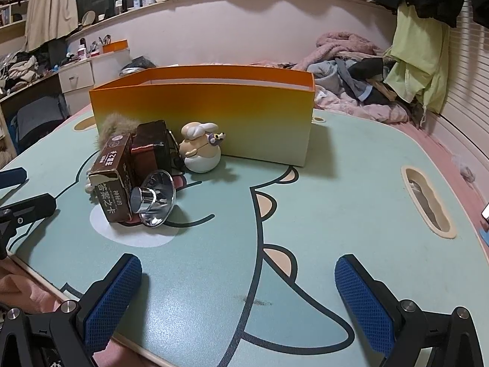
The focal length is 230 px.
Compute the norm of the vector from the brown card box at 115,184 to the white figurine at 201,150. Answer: About 7.2 centimetres.
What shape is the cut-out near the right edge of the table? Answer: A long, rounded oval slot.
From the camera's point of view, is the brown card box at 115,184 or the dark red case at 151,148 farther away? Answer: The dark red case.
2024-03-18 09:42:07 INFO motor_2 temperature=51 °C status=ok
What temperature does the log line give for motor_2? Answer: The log line gives 51 °C for motor_2.
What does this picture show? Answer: A gripper is reaching over a pale blue-green table with a cartoon design, where a few small items sit in front of an orange and yellow box in a cluttered room.
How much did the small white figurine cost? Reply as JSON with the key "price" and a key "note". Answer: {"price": null, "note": "The photo doesn't show what the figurine cost, so I can't tell."}
